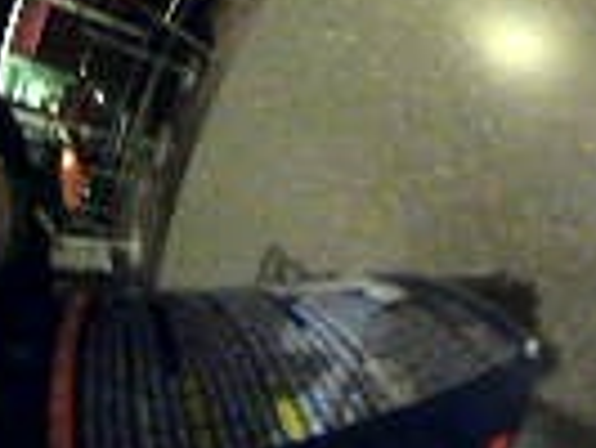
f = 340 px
How far is the surface at <427, 132> from where the picture was taken? Use a full sentence.
The camera is separated from the surface at <427, 132> by 14.4 centimetres.

Give me the direct distance from the surface at <513, 56> to the surface at <557, 185>. Use a full sentence.
As the crow flies, the surface at <513, 56> to the surface at <557, 185> is 5.9 centimetres.

If you stretched a string from the surface at <495, 82> straight to the surface at <271, 168>, how long would it be? Use a full sentence.
The distance of the surface at <495, 82> from the surface at <271, 168> is about 15.5 centimetres.

Estimate the camera's range to the surface at <580, 329>. Use a full sentence.
The z-distance from the camera to the surface at <580, 329> is 9.5 centimetres.

Does the camera see the surface at <271, 168> at a greater distance than the surface at <513, 56>? (yes/no)
Yes.

